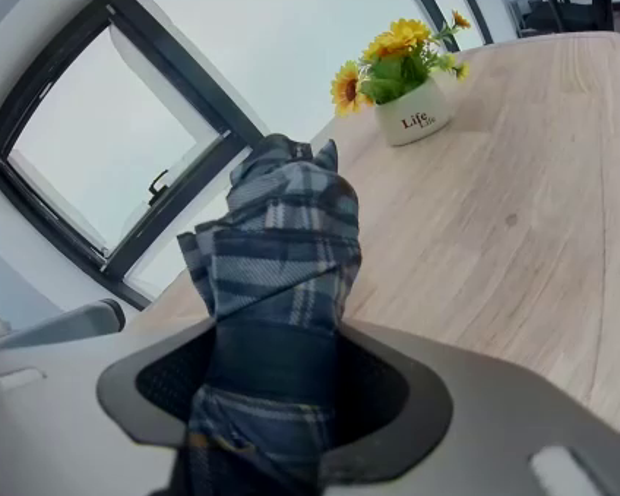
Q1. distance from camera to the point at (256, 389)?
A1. 7.9 centimetres.

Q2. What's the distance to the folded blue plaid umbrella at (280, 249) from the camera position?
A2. 8.5 centimetres.

